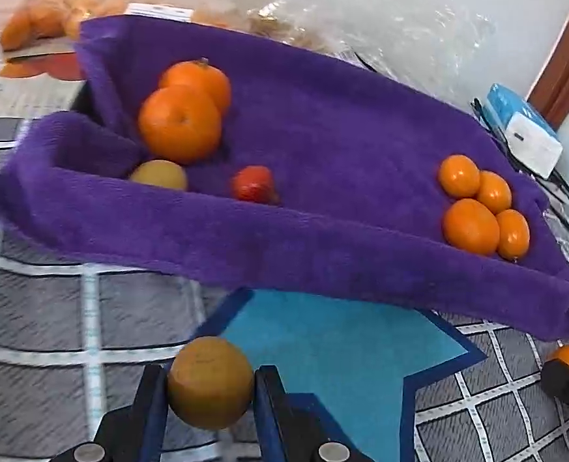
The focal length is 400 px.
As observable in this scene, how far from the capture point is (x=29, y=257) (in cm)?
13.6

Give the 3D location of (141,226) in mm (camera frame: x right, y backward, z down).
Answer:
(-51, -140, -2)

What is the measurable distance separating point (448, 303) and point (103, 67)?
0.712ft

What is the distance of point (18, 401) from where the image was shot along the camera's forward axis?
9.9cm

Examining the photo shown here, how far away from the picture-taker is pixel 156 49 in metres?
0.257

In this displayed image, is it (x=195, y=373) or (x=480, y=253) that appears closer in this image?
(x=195, y=373)

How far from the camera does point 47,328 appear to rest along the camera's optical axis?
12.2cm

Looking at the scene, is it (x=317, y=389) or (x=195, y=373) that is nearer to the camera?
(x=195, y=373)

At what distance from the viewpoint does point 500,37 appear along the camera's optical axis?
0.498m

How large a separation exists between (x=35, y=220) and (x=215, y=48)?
0.656 ft

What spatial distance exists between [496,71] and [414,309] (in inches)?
20.97

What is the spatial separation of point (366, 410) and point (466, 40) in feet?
1.293

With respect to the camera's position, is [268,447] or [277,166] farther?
[277,166]

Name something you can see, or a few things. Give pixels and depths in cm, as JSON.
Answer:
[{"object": "brownish fruit", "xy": [211, 382], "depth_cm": 10.4}]

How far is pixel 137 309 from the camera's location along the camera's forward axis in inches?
5.54

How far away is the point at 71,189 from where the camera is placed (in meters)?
0.127

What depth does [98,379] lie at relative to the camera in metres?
0.117

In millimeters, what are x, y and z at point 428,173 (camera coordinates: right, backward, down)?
(111, -292, -45)
